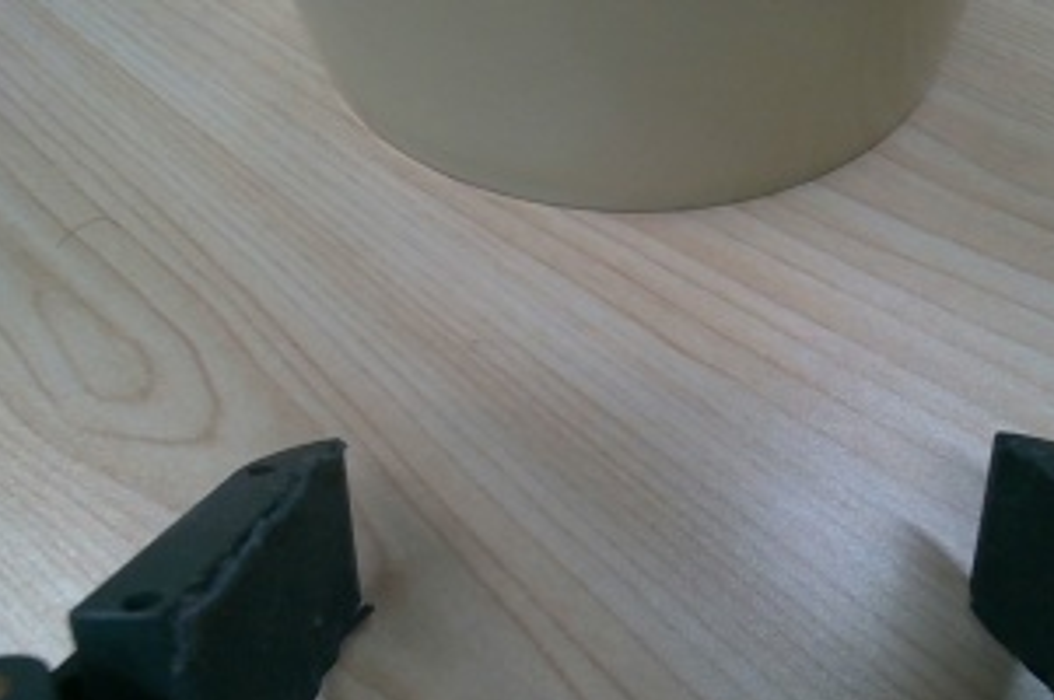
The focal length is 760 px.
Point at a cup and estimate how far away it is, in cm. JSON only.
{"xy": [583, 103], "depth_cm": 11.5}
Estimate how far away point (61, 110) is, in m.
0.15
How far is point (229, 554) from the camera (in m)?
0.06
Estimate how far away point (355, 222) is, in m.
0.13
